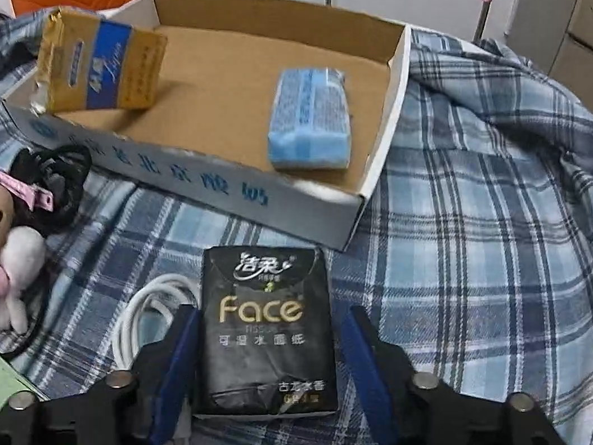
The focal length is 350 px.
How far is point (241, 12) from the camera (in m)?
0.259
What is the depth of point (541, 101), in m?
0.168
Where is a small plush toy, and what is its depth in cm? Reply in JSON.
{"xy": [15, 276], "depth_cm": 12.2}
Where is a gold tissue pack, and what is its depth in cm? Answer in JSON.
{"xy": [102, 68], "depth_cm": 16.7}
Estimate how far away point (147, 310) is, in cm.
13.9
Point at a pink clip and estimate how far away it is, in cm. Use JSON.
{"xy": [23, 189], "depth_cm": 15.0}
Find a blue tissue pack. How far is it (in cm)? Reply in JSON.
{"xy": [311, 119], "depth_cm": 16.9}
